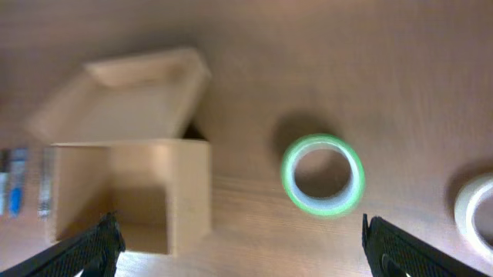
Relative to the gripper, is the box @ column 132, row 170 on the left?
Yes
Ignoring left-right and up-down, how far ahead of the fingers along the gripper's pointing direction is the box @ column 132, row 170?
11.5 inches
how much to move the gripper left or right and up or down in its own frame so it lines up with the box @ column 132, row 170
Left 7.6 inches, then down 6.2 inches
